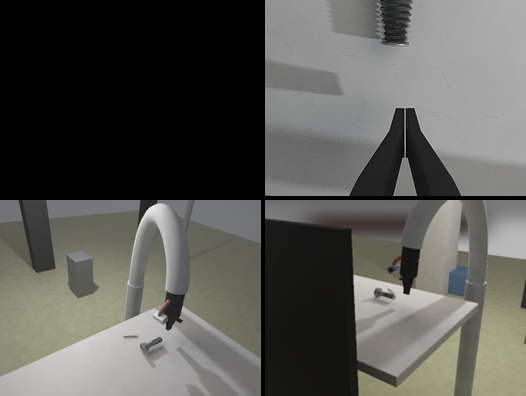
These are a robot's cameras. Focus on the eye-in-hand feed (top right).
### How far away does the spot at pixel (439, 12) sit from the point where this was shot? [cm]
8.6 cm.

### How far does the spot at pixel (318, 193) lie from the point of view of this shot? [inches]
9.0 in.

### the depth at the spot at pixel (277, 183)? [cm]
23.0 cm.

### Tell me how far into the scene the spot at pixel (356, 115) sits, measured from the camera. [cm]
14.0 cm.

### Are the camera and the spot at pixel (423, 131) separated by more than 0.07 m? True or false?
True.

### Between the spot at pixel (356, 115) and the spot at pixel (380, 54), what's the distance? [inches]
2.8 in.

